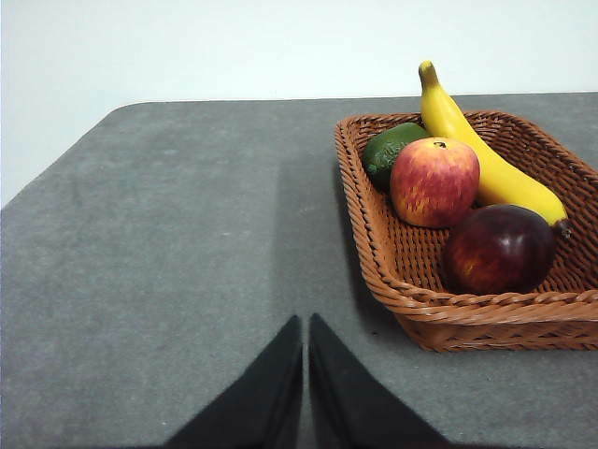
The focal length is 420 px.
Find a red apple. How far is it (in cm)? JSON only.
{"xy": [434, 175], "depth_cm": 31.8}
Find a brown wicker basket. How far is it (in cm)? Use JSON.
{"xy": [555, 315], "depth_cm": 20.5}
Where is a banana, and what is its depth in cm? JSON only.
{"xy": [505, 184], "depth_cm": 34.2}
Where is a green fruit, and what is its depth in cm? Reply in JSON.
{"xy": [383, 149], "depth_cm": 38.5}
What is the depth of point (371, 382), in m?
0.085
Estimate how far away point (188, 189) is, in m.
0.436
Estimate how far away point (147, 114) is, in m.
0.651
